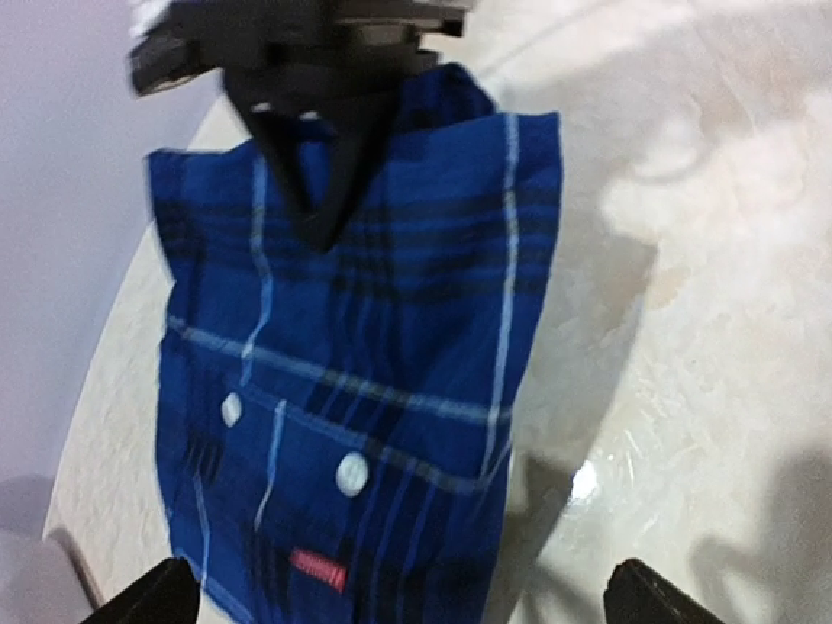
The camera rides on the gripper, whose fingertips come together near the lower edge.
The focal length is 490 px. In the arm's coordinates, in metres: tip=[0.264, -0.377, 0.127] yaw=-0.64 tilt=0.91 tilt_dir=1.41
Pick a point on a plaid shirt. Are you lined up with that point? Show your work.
Plaid shirt: pixel (418, 354)
Spot straight below the gripper: (550, 547)
Offset right in the image: about -0.027 m
Offset up in the image: about 0.073 m
Image right, in the arm's axes = (cos(yaw), sin(yaw)) = (cos(-0.64), sin(-0.64)) = (0.802, -0.597)
Image up, in the arm's axes = (-sin(yaw), cos(yaw)) = (0.597, 0.802)
Move = offset right * image right + offset up * image up = -0.027 * (0.802, -0.597) + 0.073 * (0.597, 0.802) = (0.022, 0.075) m
New position = tip + move = (0.264, -0.377) + (0.022, 0.075) = (0.286, -0.302) m
Length of the move = sqrt(0.022^2 + 0.075^2) = 0.078 m
Lined up (within 0.02 m)? 0.078 >= 0.02, so no
